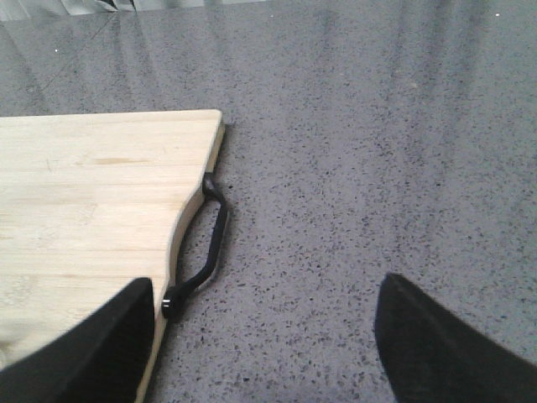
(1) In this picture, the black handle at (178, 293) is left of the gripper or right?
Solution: left
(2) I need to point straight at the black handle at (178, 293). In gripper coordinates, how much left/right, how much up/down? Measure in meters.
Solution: left: 0.050 and down: 0.060
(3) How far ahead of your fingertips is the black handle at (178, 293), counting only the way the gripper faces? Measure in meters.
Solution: 0.094
